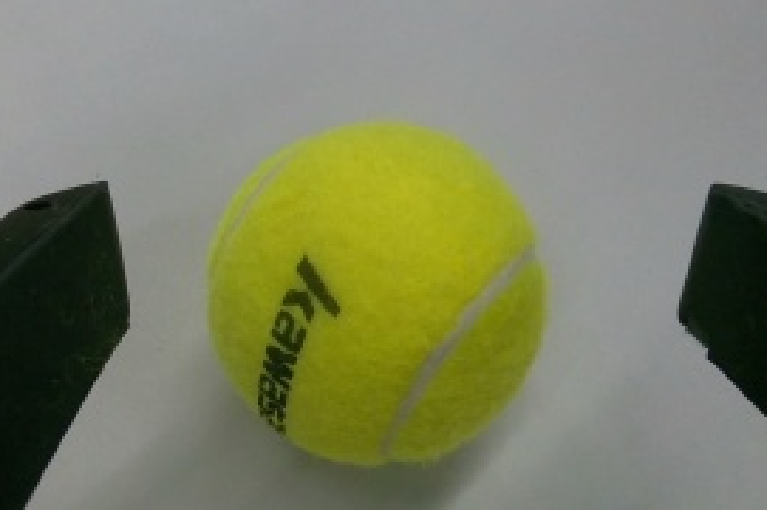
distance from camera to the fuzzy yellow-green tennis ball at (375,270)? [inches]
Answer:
4 in or so.
